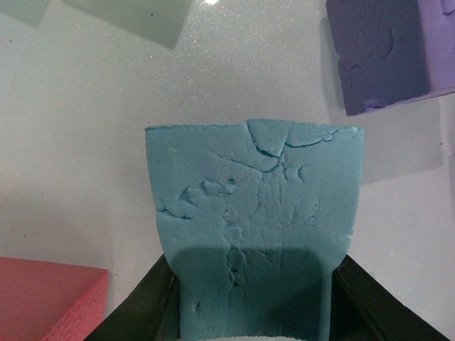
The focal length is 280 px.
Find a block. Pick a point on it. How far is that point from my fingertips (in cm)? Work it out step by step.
Where the fingertips would meet: pixel (249, 237), depth ≈ 10.0 cm
Block: pixel (255, 228), depth ≈ 7.4 cm
Ahead = object depth - fingertip depth = 7.4 - 10.0 = -2.6 cm
Right of the fingertips ≈ -0.1 cm
Down from the fingertips ≈ -0.8 cm
Distance = √(ahead² + right² + down²) = √((-2.6)² + (-0.1)² + (-0.8)²) = 2.7 cm
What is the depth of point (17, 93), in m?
0.130
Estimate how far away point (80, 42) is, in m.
0.127
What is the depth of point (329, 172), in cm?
7.1
